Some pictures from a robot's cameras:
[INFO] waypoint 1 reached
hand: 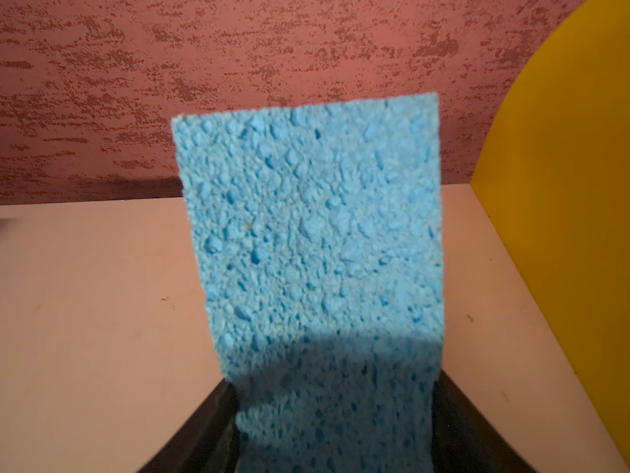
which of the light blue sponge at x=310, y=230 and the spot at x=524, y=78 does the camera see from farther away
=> the spot at x=524, y=78
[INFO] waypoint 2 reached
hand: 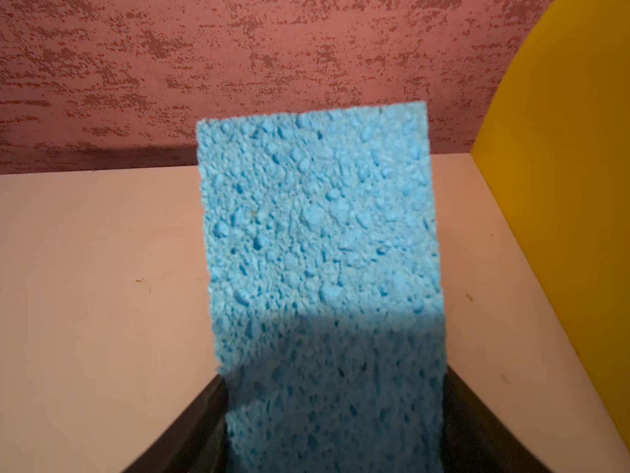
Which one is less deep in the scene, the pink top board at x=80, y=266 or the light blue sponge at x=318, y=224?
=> the light blue sponge
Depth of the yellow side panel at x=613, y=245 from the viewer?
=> ~0.092 m
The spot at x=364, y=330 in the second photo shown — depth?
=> ~0.082 m
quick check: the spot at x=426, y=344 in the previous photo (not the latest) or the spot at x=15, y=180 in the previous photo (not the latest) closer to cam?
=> the spot at x=426, y=344 in the previous photo (not the latest)
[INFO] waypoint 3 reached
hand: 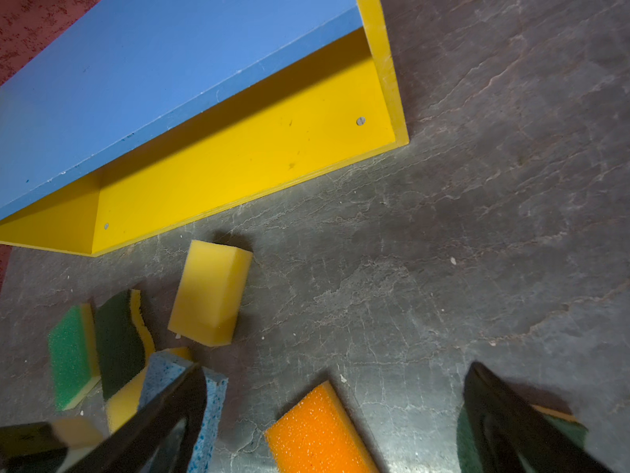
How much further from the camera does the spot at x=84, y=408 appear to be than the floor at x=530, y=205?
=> ~0.180 m
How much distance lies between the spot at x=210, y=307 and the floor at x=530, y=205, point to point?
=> ~0.313 m
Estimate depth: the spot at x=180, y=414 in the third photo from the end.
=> ~0.122 m
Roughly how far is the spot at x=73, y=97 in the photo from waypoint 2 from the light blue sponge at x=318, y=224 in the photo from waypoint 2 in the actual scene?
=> ~0.417 m
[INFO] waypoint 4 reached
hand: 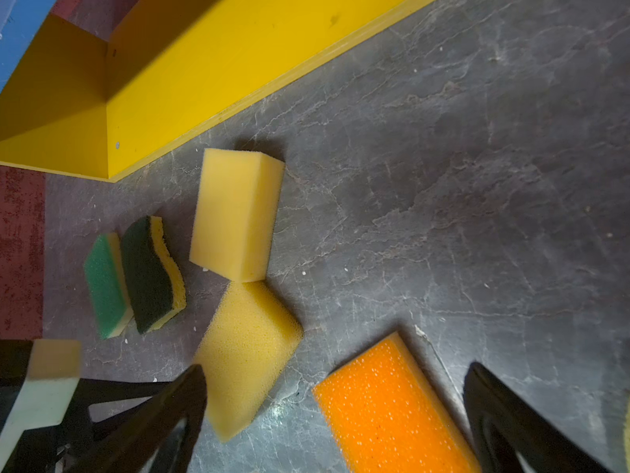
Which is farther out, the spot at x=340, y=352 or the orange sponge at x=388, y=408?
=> the spot at x=340, y=352
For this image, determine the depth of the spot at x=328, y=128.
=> ~0.208 m
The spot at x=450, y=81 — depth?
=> ~0.160 m
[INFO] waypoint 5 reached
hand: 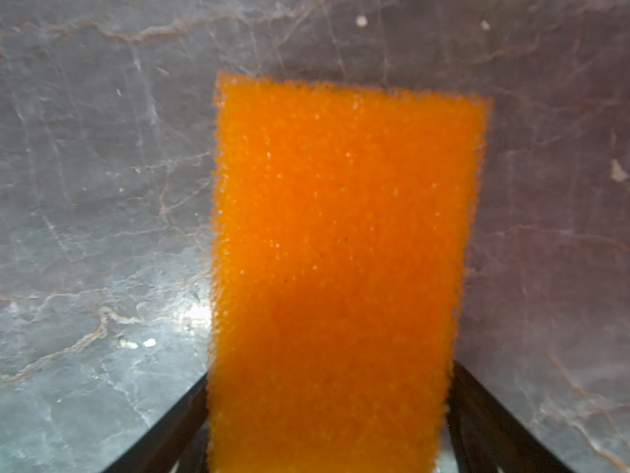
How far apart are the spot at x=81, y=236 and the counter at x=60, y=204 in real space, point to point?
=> ~0.012 m
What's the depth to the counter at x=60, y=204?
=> ~0.098 m
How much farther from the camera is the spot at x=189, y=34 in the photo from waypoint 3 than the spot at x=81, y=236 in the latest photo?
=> 0.109 m
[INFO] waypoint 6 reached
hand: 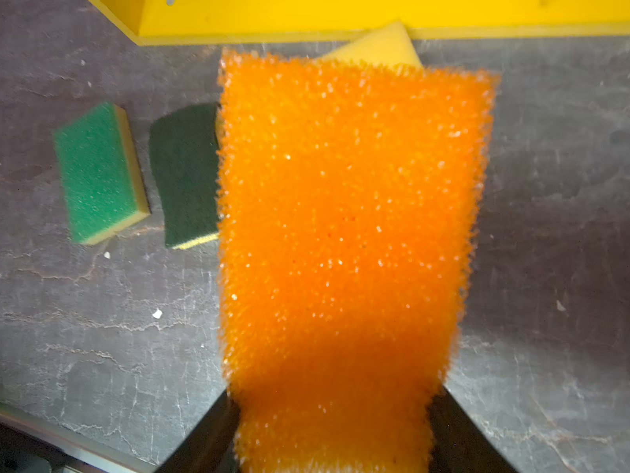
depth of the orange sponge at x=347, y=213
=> ~0.068 m
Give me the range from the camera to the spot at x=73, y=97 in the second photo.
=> ~0.335 m
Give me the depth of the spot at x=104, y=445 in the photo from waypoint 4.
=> ~0.067 m
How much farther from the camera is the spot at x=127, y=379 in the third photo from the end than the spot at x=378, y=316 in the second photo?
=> 0.288 m
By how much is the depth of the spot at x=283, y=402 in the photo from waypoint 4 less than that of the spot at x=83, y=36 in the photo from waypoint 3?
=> 0.074 m
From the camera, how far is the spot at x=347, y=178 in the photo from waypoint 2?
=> ~0.081 m
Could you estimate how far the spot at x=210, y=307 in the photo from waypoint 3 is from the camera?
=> ~0.290 m
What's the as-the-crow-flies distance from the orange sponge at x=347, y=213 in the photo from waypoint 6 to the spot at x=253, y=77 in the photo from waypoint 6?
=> ~0.039 m
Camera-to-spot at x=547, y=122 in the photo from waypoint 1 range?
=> ~0.123 m
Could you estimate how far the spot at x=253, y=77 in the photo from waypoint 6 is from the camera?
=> ~0.067 m
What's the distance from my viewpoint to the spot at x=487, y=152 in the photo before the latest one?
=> ~0.083 m
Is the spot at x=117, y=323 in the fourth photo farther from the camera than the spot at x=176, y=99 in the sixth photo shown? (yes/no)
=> yes
